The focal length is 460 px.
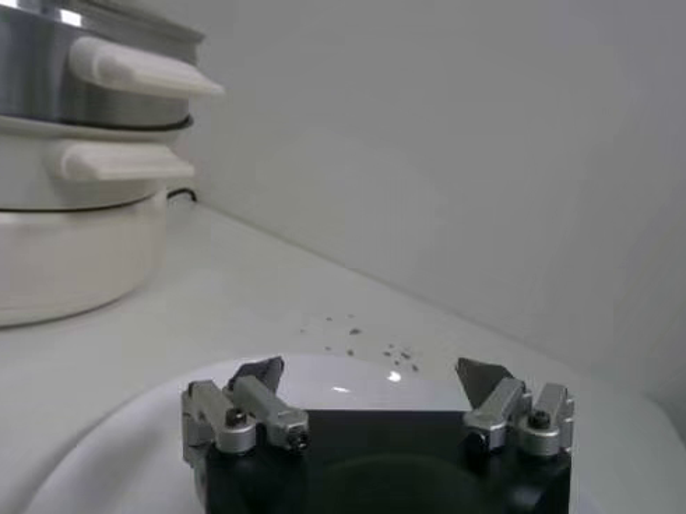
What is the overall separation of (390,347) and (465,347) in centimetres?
9.7

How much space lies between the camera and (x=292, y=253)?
59.5 centimetres

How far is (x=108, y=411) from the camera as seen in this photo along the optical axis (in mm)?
279

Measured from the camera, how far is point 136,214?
358 mm

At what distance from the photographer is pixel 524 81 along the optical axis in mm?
478

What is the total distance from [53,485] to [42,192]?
173 mm

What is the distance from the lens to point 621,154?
0.457 m

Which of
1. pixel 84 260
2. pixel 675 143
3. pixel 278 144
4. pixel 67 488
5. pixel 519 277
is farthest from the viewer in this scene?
pixel 278 144

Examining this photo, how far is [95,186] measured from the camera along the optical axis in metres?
0.309

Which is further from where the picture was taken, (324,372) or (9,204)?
(324,372)

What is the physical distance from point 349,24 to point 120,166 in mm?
371

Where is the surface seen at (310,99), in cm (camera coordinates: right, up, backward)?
(-4.0, 19.4, -57.6)

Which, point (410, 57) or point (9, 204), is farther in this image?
point (410, 57)

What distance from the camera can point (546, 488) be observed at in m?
0.129

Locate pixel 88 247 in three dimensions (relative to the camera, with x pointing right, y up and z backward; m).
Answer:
(-0.178, 0.006, -0.326)

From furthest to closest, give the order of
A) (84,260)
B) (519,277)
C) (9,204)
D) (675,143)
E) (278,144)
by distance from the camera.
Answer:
1. (278,144)
2. (519,277)
3. (675,143)
4. (84,260)
5. (9,204)

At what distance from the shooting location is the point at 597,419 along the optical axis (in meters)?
0.431

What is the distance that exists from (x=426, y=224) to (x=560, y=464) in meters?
0.424

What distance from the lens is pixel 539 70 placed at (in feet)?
1.540

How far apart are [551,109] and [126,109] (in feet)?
1.304

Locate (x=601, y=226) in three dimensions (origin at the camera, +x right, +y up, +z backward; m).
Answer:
(0.271, 0.031, -0.479)

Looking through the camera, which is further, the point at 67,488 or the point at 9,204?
the point at 9,204

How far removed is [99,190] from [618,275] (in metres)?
0.491
